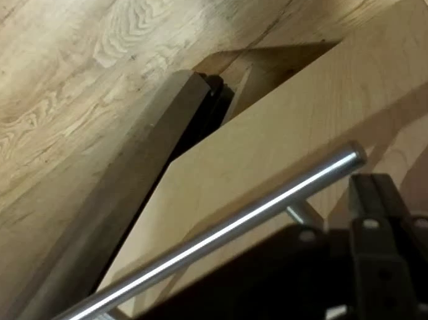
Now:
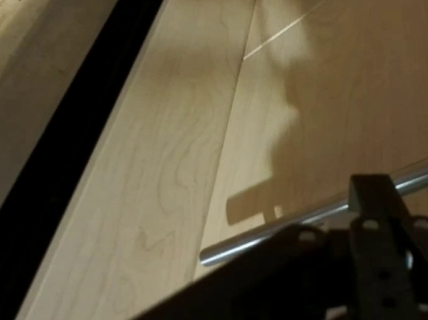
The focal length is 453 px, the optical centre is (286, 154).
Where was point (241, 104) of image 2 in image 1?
hidden
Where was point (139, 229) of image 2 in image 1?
out of view
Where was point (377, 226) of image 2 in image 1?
on the gripper
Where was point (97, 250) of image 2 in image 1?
out of view
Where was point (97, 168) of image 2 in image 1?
out of view
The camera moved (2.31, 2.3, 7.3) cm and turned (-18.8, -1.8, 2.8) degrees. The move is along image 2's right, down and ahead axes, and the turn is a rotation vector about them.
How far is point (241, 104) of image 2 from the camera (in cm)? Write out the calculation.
Same point in image 1: hidden, so can't triangulate
Depth by eye ≈ 40.9 cm
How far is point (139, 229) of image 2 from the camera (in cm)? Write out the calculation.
Same point in image 1: out of view, so can't triangulate
Depth by eye ≈ 30.4 cm
